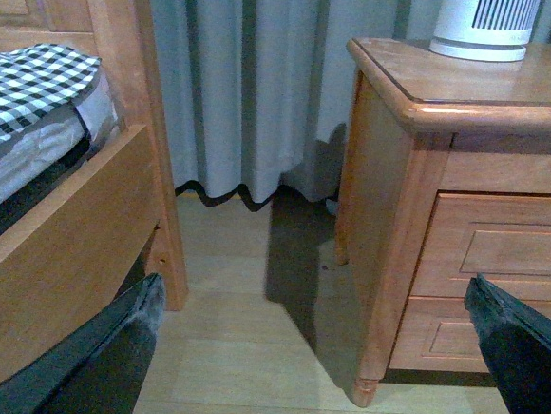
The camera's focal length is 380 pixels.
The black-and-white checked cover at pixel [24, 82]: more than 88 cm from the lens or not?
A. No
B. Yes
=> A.
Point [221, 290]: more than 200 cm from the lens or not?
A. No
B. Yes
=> A.
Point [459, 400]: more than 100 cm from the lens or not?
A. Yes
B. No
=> B.
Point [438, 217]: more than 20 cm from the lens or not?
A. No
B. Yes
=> B.
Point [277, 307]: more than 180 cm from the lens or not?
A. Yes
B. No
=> B.
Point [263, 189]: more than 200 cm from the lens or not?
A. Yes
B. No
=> B.
